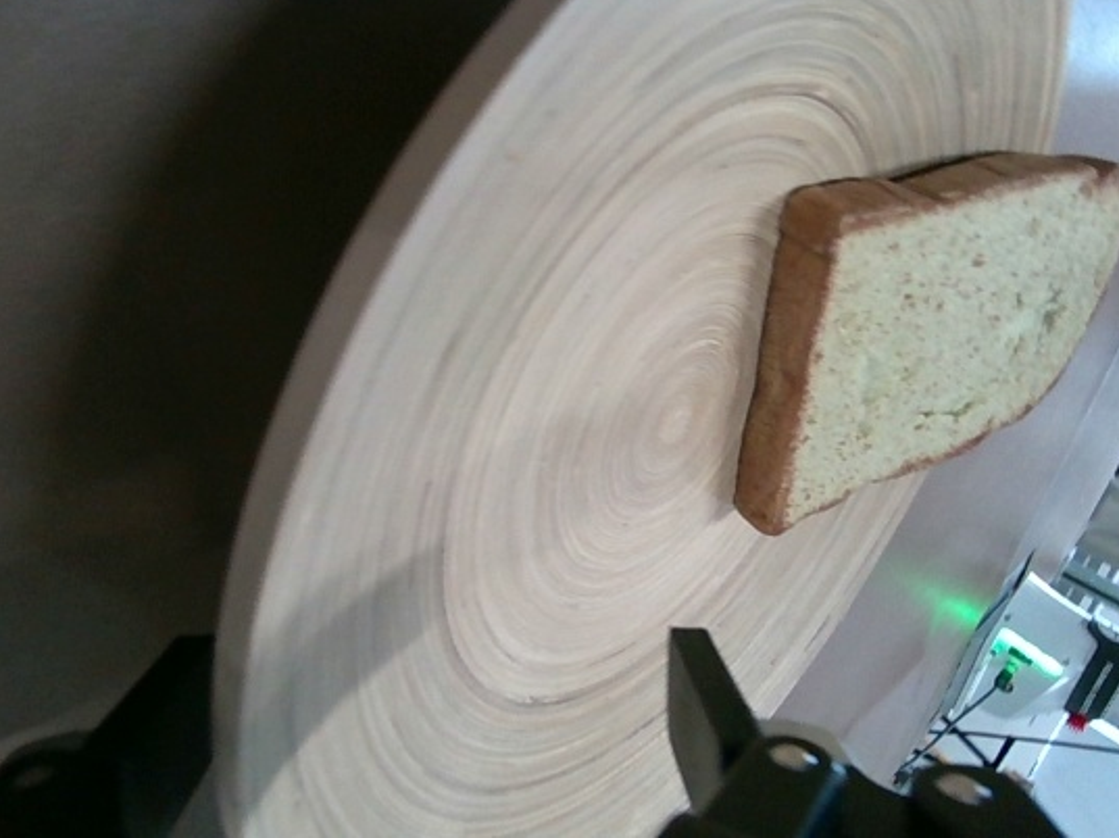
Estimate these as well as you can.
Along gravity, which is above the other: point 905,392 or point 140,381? point 905,392
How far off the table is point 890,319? 4.0cm
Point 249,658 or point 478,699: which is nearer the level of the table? point 478,699
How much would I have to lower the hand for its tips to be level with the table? 3.1cm
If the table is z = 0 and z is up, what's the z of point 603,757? 2.5cm
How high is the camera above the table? 12.0cm
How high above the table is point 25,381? 0.0cm
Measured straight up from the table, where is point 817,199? 2.2cm
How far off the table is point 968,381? 5.4cm
